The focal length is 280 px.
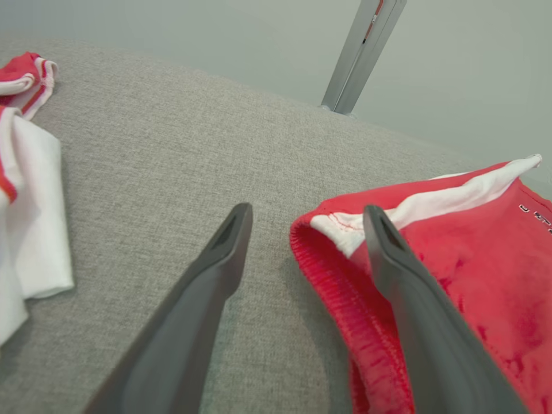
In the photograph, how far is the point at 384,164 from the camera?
0.238 meters

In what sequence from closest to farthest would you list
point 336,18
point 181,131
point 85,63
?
point 181,131, point 85,63, point 336,18

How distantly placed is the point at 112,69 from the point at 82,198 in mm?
153

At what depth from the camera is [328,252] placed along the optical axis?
0.412 ft

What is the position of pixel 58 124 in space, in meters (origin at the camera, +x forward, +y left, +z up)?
(0.173, 0.131, 0.050)

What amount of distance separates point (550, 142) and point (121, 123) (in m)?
0.876

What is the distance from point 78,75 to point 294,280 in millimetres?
227

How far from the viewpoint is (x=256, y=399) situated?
0.104 m

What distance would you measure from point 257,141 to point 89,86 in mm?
129

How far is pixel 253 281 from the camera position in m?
0.133

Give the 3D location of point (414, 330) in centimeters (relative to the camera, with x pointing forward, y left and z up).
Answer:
(6.4, -3.3, -2.9)

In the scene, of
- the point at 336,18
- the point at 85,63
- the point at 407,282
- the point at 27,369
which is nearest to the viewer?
the point at 407,282

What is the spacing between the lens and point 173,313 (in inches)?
2.59

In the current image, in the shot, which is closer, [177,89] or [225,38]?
[177,89]

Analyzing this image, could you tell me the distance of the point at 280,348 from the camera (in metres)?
0.117

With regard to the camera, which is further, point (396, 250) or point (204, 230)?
point (204, 230)

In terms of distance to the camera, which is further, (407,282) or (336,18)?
(336,18)

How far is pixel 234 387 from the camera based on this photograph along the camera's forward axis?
0.105 m

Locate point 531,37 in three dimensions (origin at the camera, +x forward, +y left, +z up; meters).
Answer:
(0.460, -0.481, 0.320)

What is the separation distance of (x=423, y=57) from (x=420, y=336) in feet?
2.001

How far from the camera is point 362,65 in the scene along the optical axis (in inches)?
21.15

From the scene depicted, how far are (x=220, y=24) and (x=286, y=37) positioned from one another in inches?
4.87

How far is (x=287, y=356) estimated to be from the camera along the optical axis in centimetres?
11.6
